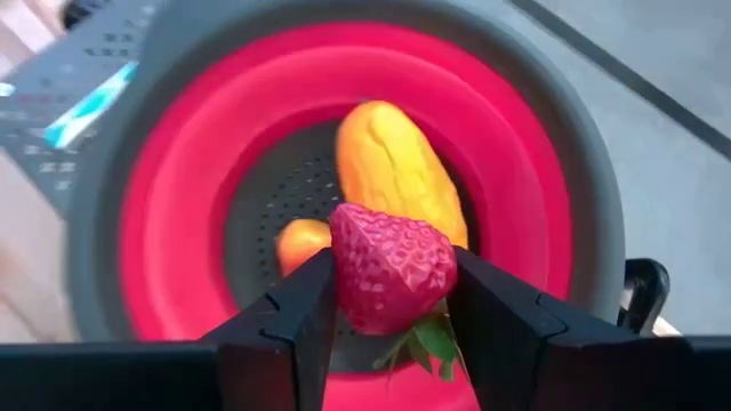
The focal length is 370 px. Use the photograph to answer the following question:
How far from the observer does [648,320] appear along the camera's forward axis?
0.305m

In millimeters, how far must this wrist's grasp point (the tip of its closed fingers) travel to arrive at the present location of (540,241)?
82

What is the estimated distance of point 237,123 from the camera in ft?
0.607

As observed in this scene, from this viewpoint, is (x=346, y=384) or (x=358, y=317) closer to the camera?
(x=358, y=317)

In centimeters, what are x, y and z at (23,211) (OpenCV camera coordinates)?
(-32.4, 0.8, 35.1)

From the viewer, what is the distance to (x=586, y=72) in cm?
137.8

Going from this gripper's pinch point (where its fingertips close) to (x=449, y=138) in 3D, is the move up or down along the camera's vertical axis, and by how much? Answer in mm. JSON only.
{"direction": "up", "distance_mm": 53}

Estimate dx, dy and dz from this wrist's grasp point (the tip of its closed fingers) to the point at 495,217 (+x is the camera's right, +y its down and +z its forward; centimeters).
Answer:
(5.4, -1.2, 7.4)

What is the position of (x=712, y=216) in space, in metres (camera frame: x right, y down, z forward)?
(1.163, 0.044, 1.234)

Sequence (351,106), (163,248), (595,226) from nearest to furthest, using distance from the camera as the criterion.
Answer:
(595,226) → (163,248) → (351,106)

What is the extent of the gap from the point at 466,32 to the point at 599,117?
1431 mm

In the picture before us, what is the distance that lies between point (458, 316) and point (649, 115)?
1.632 meters

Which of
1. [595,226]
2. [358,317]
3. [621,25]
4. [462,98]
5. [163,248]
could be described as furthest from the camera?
[621,25]

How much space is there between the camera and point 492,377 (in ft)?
0.252

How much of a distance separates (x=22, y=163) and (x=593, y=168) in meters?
0.303

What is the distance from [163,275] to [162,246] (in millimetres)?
13

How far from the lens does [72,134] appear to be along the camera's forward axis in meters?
0.217

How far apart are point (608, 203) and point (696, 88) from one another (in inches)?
67.82

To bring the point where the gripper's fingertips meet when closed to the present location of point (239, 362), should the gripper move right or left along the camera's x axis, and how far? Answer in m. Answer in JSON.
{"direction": "left", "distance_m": 0.024}

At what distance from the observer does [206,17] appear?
0.507ft

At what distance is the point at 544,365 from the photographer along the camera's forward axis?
59 millimetres

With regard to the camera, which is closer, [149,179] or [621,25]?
[149,179]

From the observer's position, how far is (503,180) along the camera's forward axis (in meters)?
0.178

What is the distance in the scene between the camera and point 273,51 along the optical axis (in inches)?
6.86

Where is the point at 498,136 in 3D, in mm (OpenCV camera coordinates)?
(63, -32, 176)

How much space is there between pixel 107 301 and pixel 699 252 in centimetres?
159.9
